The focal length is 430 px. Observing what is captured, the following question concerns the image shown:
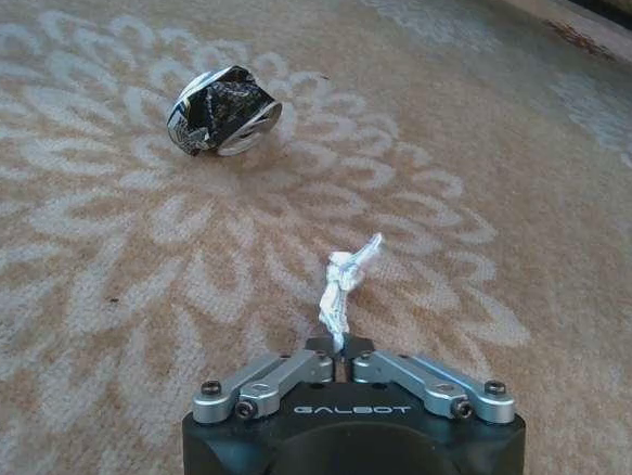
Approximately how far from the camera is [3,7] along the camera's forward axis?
13.51 inches

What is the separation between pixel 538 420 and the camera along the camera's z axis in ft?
0.783

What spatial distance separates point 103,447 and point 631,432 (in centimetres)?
29.4

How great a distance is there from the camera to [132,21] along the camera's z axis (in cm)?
39.6

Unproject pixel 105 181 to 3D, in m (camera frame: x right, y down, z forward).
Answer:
(-0.126, -0.033, 0.254)

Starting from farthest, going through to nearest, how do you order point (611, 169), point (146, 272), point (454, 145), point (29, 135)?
point (611, 169) > point (454, 145) > point (29, 135) > point (146, 272)

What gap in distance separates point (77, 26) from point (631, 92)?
987mm

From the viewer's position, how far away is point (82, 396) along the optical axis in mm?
172

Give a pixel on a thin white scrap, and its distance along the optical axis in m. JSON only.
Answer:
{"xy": [344, 280], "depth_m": 0.244}

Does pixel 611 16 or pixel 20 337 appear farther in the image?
pixel 611 16

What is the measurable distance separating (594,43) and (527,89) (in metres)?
0.653

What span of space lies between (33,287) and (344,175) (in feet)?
0.730

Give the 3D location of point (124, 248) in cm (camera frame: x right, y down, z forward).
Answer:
(-10.3, 0.6, 22.7)

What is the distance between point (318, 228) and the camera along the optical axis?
28.7 centimetres

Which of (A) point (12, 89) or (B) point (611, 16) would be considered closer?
(A) point (12, 89)

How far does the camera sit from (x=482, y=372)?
0.249m

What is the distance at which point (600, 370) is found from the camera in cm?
28.3

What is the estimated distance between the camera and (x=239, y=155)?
0.314 meters
